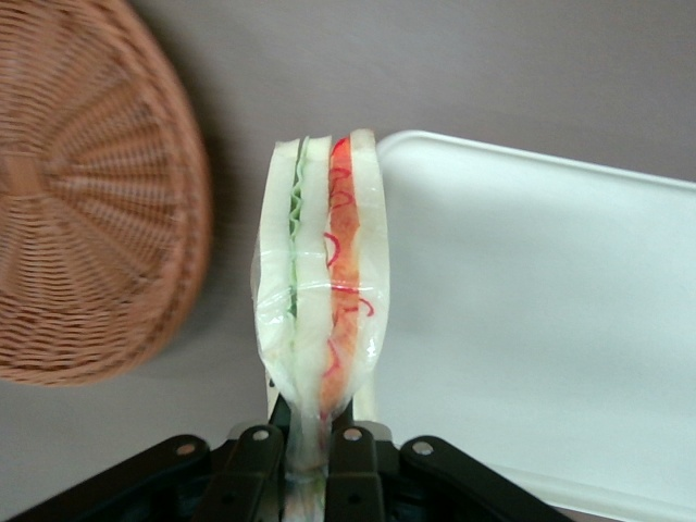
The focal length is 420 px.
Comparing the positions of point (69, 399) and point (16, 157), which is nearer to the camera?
point (16, 157)

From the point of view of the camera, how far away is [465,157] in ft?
0.882

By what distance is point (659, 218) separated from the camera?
268mm

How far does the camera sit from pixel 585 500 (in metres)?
0.348

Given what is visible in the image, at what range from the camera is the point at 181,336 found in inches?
13.34

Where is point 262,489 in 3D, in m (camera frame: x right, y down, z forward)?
(-0.019, 0.048, 0.089)

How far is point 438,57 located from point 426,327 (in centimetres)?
18.2

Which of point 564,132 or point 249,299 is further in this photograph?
point 249,299

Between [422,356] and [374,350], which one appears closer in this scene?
[374,350]

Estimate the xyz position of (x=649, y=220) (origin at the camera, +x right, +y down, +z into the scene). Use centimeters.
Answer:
(19.2, -3.0, 26.9)

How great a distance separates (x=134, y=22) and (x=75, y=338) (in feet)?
0.753

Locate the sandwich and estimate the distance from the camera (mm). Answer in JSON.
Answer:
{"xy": [321, 283], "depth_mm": 139}

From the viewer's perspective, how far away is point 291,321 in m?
0.137

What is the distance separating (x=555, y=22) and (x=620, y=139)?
0.264 ft

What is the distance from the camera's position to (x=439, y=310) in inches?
12.06

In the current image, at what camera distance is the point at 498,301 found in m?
0.299

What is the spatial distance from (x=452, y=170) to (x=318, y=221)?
15.1 centimetres

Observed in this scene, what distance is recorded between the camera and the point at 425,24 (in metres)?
0.248
